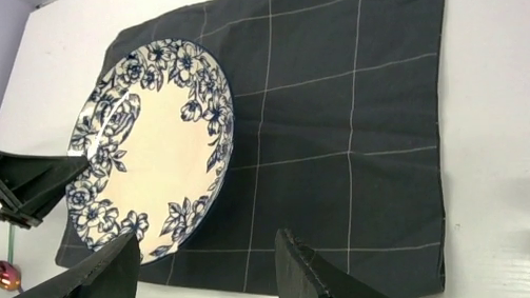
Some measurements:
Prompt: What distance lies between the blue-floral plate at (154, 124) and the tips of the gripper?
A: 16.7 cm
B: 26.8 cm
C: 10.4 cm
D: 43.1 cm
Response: B

